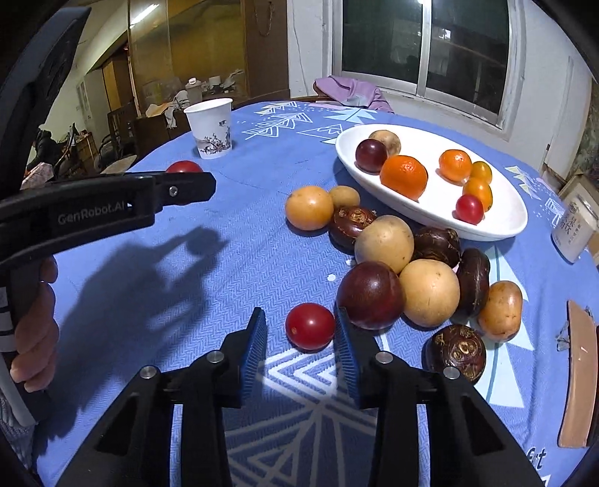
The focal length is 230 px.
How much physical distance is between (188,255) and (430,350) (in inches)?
7.48

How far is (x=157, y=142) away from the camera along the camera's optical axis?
3.900 ft

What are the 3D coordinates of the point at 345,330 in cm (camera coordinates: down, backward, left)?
(3.4, -10.0, -2.0)

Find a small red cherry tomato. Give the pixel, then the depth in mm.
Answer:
(310, 326), 113 mm

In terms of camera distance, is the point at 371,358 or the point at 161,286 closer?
the point at 371,358

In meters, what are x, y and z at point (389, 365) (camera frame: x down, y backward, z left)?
(0.039, -0.071, -0.032)

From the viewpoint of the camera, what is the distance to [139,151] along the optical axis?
1.31m

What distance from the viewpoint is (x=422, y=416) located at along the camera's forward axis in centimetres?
9.4

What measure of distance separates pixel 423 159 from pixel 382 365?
319 mm

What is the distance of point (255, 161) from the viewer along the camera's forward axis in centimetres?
28.8

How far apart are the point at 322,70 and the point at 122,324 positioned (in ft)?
4.92

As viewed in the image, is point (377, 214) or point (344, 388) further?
point (377, 214)

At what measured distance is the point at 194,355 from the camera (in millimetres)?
122

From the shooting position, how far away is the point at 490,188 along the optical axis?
17.7cm

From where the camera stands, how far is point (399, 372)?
68 millimetres

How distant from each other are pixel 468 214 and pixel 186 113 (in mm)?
364

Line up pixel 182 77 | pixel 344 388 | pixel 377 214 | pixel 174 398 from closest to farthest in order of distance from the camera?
pixel 174 398
pixel 344 388
pixel 377 214
pixel 182 77

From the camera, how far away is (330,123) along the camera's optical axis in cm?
40.3
